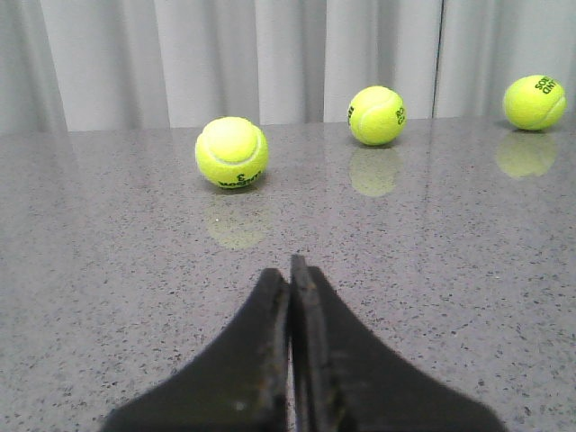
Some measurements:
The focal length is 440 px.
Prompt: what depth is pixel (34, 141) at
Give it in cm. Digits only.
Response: 64.1

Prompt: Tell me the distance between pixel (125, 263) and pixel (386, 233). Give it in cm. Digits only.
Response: 18.7

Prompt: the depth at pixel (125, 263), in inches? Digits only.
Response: 12.1

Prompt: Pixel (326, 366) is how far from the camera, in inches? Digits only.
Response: 2.9

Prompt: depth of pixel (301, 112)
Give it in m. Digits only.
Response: 0.667

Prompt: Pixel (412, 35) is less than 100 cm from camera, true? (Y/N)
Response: Y

